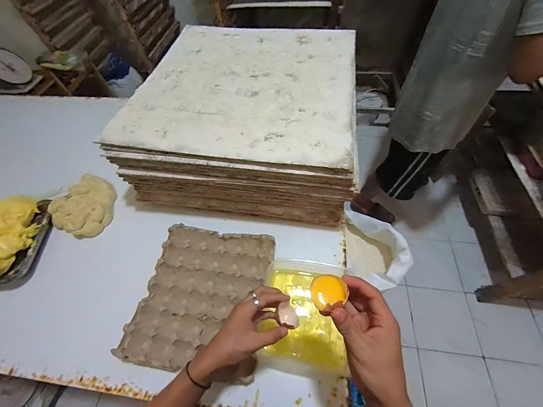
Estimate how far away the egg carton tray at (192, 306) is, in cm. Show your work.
Endpoints: (228, 233), (163, 370)
Real span ≈ 36.1 cm
Apparent span = √((228 − 163)² + (370 − 233)²) = 152 px
Focal length ≈ 240 px
Distance from the camera = focal length × real span / apparent span = 240 × 36.1 / 152 = 57.0 cm
